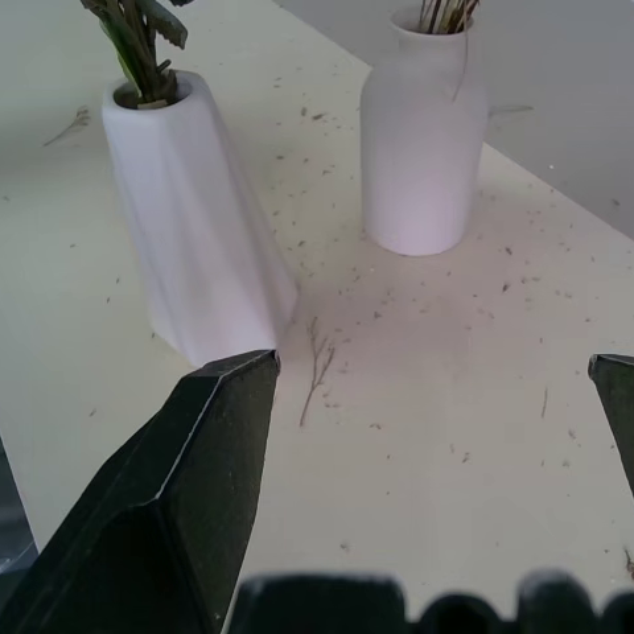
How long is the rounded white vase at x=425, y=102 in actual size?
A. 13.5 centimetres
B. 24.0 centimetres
A
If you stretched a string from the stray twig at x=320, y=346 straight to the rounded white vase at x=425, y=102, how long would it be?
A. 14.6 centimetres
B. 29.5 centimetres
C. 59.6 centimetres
A
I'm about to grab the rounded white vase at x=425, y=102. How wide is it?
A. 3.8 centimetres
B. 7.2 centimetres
B
